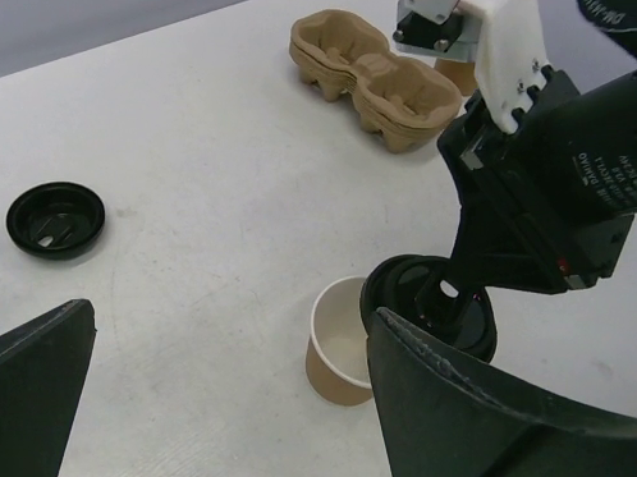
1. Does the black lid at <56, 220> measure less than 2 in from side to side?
Nope
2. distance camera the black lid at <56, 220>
19.3 in
